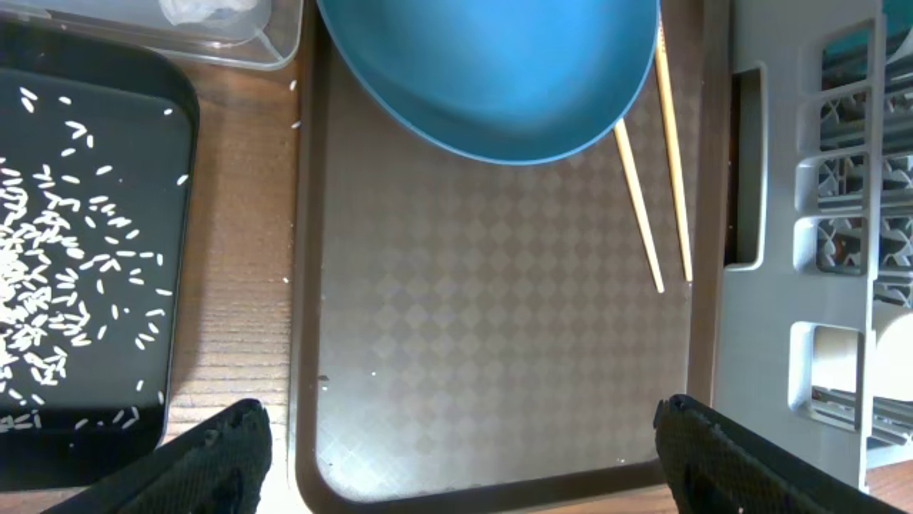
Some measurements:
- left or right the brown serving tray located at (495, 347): right
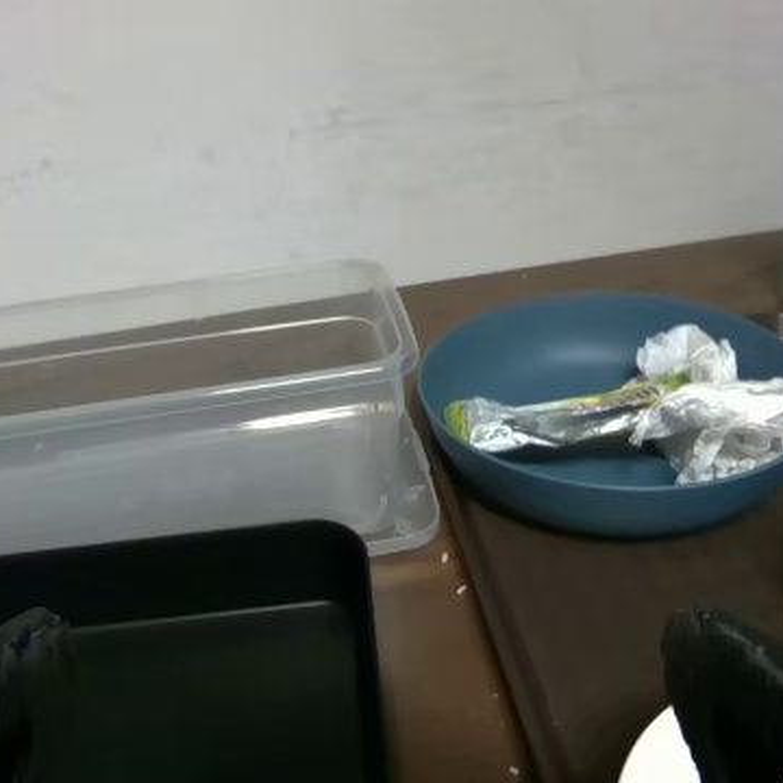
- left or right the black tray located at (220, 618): left
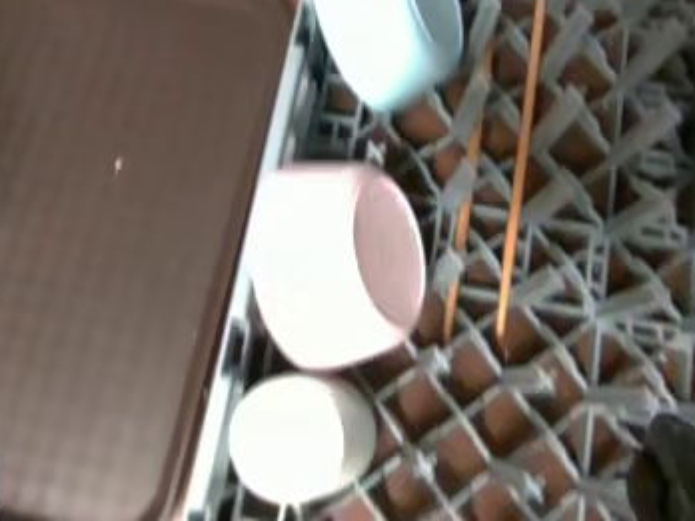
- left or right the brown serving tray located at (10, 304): left
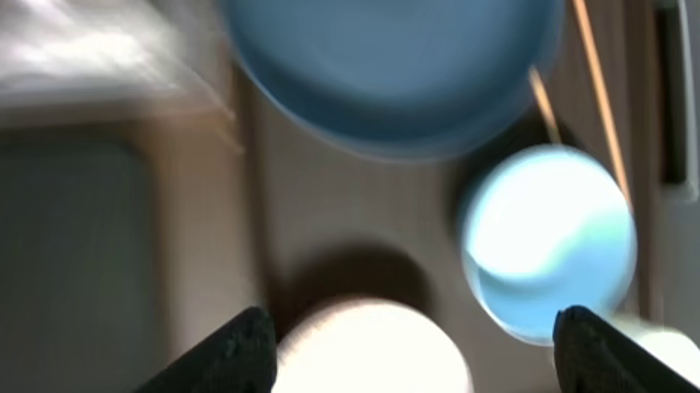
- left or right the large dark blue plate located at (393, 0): left
